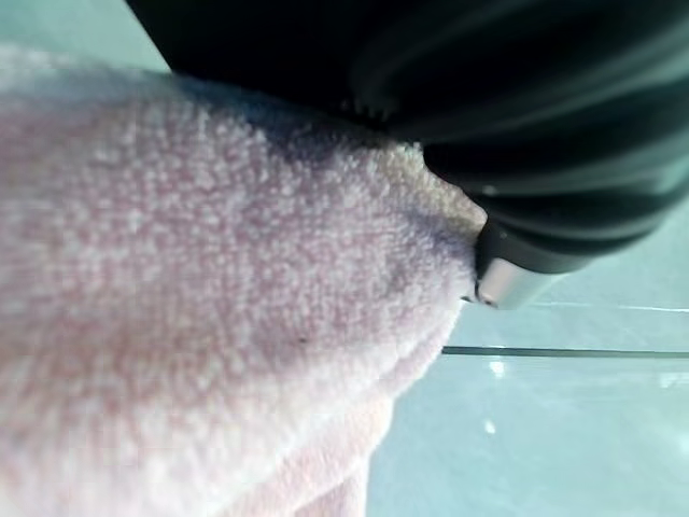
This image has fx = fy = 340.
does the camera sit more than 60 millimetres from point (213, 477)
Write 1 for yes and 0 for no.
1

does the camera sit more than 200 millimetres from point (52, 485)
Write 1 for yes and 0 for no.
0

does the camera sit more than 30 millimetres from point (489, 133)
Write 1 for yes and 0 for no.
1

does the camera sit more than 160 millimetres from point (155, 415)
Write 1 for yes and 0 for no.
0

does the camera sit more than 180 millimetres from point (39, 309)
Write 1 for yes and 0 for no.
0

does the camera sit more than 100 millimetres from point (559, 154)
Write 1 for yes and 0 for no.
0

